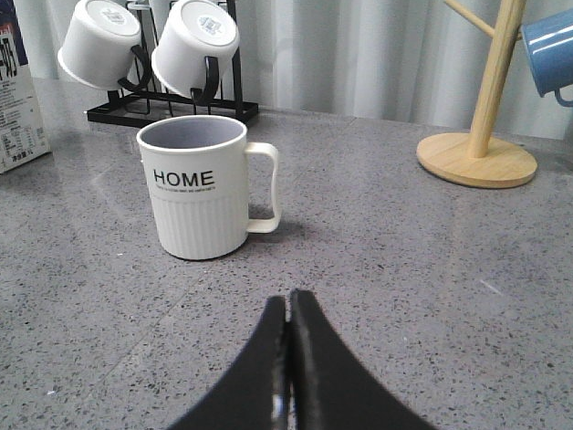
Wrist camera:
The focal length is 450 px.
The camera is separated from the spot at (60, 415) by 0.24 m.
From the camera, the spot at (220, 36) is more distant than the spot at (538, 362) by 0.24 m.
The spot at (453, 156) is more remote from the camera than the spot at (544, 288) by 0.18 m.
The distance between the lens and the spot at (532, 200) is 0.45 m.
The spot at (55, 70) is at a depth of 0.91 m.
